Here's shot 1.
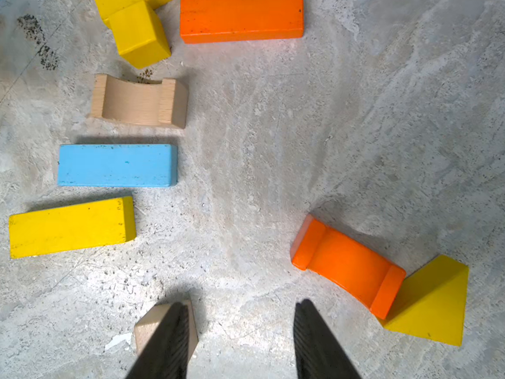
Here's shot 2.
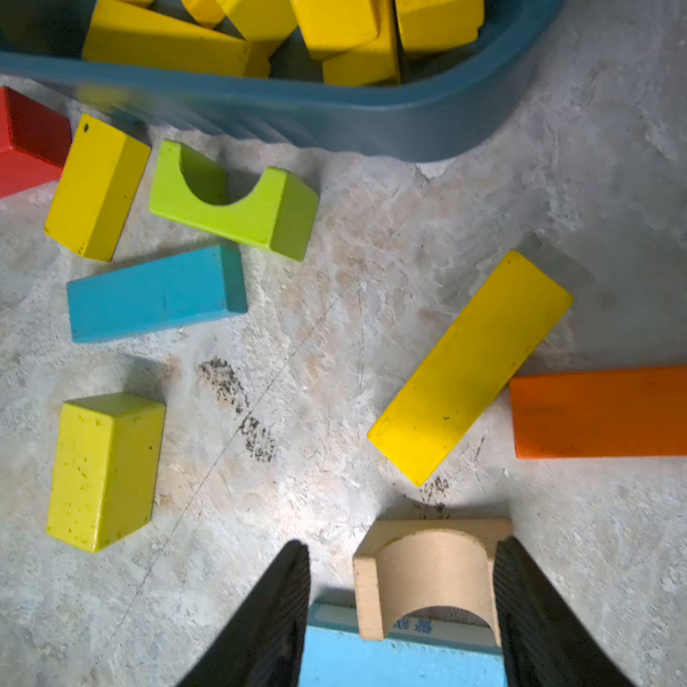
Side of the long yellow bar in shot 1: left.
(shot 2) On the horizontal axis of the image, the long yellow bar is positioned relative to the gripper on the right.
